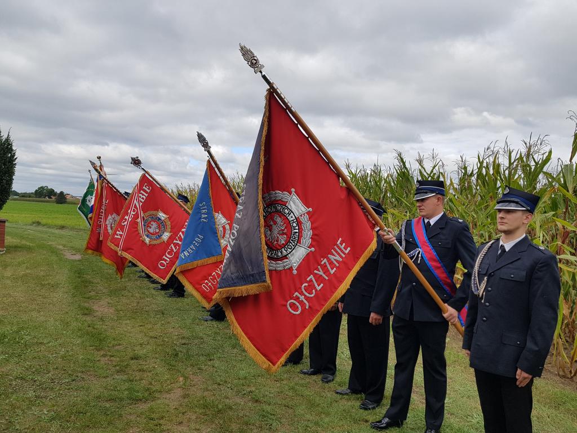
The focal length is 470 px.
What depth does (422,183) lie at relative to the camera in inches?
144

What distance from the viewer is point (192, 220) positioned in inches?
252

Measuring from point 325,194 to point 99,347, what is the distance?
3.92 m

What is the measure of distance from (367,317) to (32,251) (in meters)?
13.5

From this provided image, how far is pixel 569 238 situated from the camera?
5.32 m

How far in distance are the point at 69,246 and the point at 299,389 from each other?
50.1 feet

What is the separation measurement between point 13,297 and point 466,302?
7.94 metres

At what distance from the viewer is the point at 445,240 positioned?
3588 millimetres

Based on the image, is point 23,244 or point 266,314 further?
point 23,244

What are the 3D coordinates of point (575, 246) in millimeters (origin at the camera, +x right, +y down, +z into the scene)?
(3200, 330, 5227)

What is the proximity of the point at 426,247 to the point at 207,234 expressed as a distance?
3519 mm

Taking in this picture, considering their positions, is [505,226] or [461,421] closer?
[505,226]

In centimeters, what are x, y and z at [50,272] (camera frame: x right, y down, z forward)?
(-580, 136, 1144)

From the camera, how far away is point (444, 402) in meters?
3.70

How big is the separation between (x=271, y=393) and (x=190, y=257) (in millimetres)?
2401

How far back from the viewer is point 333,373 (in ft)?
16.6

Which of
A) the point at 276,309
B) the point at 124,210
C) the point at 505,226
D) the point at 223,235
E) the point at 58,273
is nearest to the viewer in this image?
the point at 505,226

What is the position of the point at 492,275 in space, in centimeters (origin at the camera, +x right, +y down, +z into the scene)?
(124, 36, 284)

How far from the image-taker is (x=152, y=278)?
1216 cm

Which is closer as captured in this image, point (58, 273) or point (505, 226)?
point (505, 226)

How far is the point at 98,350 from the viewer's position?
5688 mm

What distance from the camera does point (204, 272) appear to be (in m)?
6.32

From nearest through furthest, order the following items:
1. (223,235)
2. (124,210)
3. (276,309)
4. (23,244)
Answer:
(276,309), (223,235), (124,210), (23,244)
